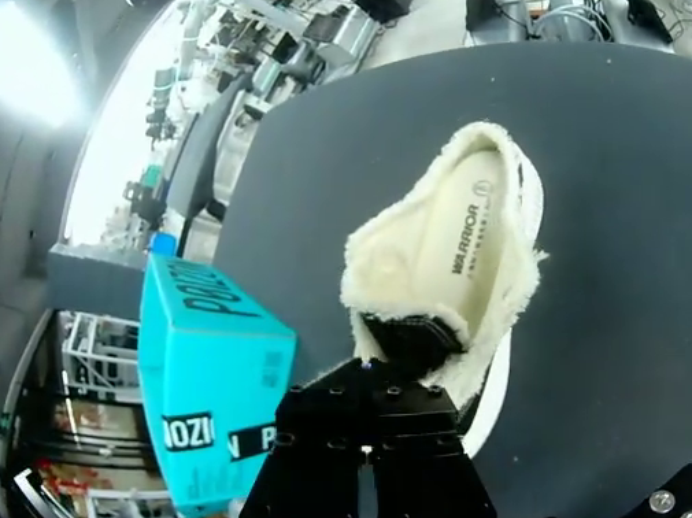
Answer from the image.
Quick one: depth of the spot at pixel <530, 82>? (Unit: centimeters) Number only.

18.7

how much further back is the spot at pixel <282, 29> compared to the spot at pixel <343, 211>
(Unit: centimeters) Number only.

127.2

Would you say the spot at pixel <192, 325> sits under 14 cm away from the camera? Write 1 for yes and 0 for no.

0

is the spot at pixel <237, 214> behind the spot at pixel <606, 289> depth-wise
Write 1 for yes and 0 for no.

1

